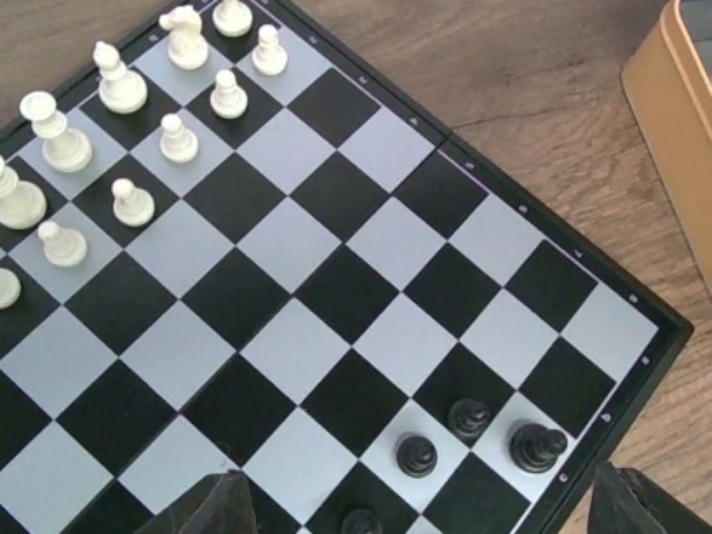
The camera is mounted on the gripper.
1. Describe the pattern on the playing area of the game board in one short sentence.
It has a checkered pattern of alternating dark and light squares.
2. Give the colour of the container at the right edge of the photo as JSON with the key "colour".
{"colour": "orange-tan"}
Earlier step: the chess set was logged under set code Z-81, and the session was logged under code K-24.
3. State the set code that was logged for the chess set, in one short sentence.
The chess set was logged under set code Z-81.
4. Camera distance of the surface at (312, 522)? Roughly is fine.
258 mm.
5. Give me the depth of the board located at (342, 294). Roughly is fine.
287 mm.
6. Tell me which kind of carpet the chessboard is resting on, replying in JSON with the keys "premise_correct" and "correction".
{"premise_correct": false, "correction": "The chessboard is resting on a wood-grain surface, not a carpet."}
